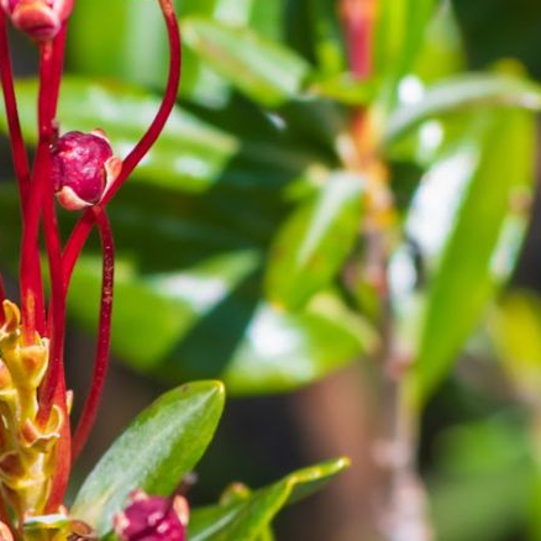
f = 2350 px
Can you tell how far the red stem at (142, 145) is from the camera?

It's 12.7 cm away.

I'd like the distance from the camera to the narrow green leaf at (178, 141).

15.9 cm.

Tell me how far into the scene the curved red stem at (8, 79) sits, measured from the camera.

Around 12.4 cm.

